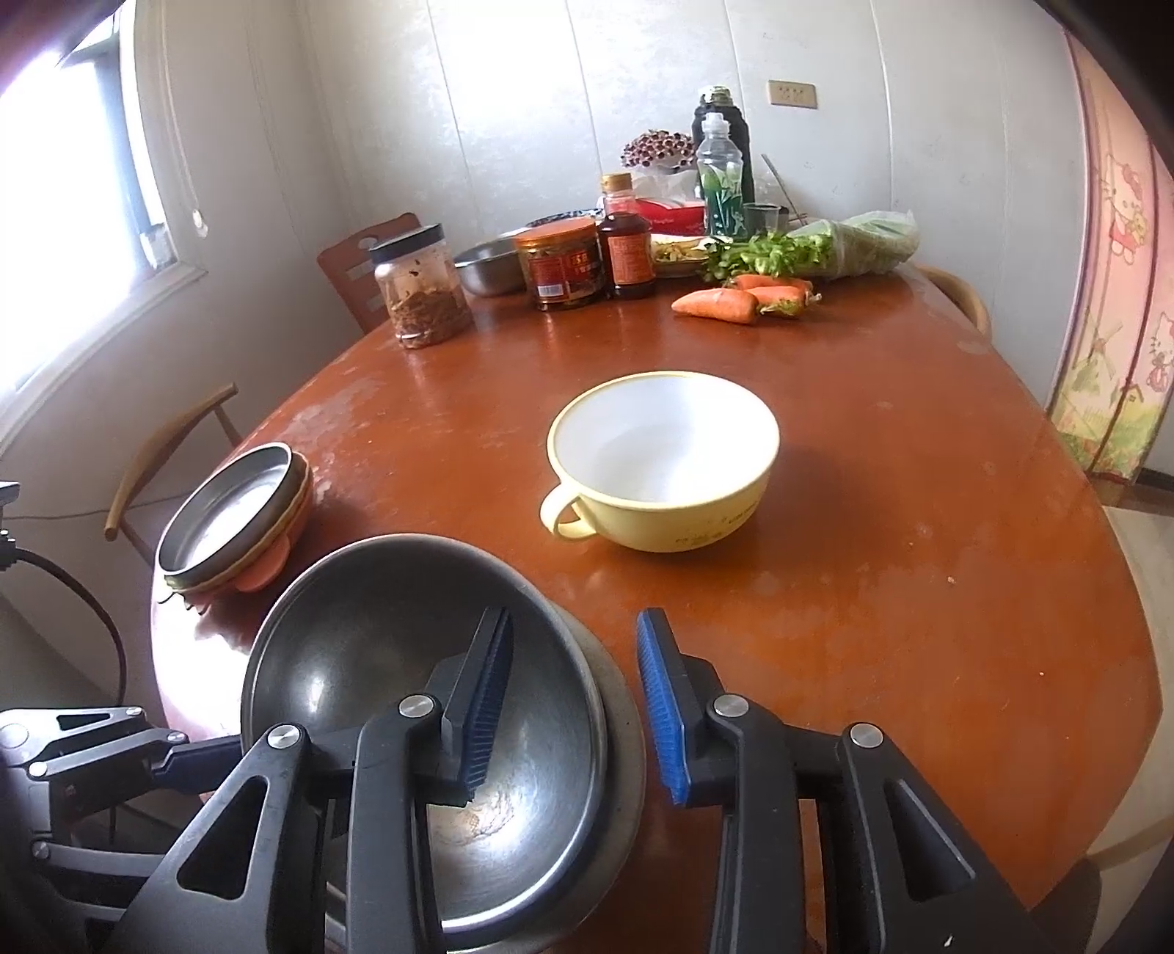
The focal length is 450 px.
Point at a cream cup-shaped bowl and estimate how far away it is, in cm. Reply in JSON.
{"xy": [661, 463], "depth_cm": 25.3}
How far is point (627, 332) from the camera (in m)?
0.417
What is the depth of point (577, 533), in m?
0.213
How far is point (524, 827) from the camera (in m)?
0.111
